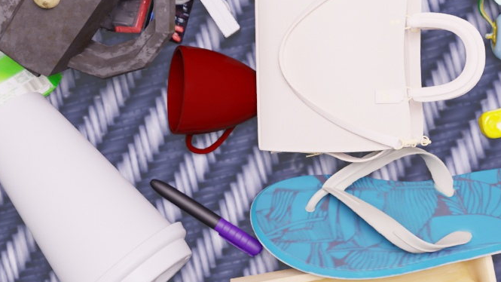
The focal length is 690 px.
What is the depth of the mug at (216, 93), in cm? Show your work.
Edges: (203, 48), (203, 154)
Real size across the view: about 10.5 cm
Size in the image = 154 - 48 = 106 px
Distance = focal length * real size / size in the image = 690 * 10.5 / 106 = 68.3 cm
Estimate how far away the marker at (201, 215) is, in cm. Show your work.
Edges: (151, 180), (260, 252)
Real size across the view: about 13.4 cm
Size in the image = sqrt((260 - 151)^2 + (252 - 180)^2) = 131 px
Distance = focal length * real size / size in the image = 690 * 13.4 / 131 = 70.6 cm
